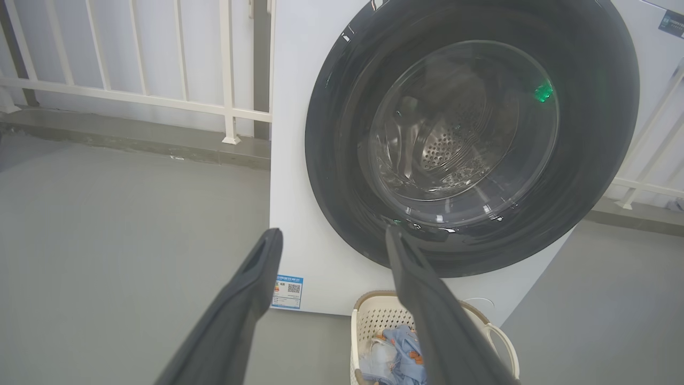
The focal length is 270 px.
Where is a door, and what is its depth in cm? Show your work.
Pixel: (342, 161)
Edge pixels: (304, 139), (630, 139)
Span in the image = 630 - 304 = 326 px
Actual span ~ 45.5 cm
Distance = focal length * actual span / span in the image = 270 * 45.5 / 326 = 37.7 cm
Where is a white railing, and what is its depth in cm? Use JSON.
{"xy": [161, 101], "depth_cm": 109.2}
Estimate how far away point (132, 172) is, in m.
1.016
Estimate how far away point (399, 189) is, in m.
0.482
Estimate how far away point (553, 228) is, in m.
0.431
